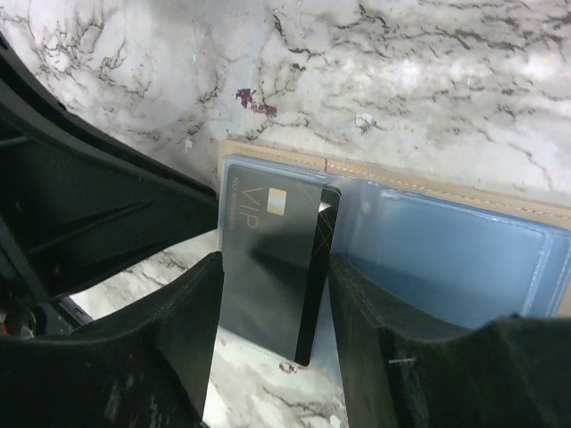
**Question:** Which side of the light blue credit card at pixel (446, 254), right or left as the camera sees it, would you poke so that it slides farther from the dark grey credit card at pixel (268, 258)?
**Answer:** left

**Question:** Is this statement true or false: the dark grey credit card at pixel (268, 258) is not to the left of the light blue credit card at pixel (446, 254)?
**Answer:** false

